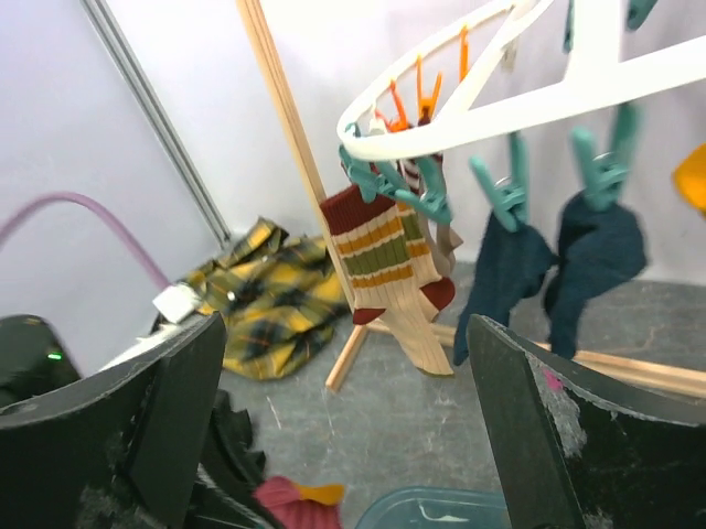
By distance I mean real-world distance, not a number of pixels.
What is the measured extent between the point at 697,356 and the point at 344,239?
53.3 centimetres

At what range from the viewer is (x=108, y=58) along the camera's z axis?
84.4cm

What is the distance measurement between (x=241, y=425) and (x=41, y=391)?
1.513 ft

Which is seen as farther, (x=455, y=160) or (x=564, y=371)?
(x=455, y=160)

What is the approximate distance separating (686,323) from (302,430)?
0.593 meters

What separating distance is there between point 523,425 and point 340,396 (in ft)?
1.999

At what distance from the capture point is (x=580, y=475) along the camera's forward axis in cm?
7.7

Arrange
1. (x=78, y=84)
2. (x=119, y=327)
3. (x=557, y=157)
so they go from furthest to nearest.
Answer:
(x=119, y=327) → (x=78, y=84) → (x=557, y=157)

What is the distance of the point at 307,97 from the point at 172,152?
1.298 feet

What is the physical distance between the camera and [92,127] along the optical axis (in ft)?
2.730

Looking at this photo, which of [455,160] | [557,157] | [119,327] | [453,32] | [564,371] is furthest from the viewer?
[119,327]

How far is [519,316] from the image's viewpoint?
0.710 m

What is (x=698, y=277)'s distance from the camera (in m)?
0.675

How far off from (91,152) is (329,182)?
469 mm

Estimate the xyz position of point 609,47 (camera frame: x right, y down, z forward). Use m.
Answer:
(0.112, -0.095, 0.185)

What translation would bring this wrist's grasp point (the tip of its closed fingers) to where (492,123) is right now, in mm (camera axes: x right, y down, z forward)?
(74, -93, 71)

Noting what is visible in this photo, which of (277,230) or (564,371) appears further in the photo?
(277,230)

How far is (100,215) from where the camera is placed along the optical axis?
0.870 m

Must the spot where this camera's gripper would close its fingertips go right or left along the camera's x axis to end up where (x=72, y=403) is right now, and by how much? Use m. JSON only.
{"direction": "left", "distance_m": 0.048}

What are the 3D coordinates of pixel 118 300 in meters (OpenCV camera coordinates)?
(-0.502, 0.075, 0.925)

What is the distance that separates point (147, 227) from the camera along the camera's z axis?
96.6cm

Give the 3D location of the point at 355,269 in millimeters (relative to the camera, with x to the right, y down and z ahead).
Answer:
(5, 4, 465)

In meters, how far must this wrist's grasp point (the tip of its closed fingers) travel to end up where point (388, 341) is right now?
0.604

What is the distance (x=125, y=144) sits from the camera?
89.7 cm

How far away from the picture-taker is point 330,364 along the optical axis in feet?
2.411

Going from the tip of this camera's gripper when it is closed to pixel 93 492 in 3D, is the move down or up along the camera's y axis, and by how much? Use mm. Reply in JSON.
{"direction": "down", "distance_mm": 18}
